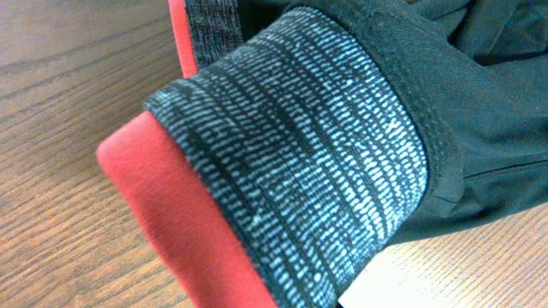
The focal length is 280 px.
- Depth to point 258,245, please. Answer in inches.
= 2.6
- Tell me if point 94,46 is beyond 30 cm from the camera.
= no
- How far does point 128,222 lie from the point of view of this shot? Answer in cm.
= 18.8
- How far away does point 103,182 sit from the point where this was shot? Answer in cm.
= 19.0
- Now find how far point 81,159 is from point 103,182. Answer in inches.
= 0.9
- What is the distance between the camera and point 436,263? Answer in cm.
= 21.0
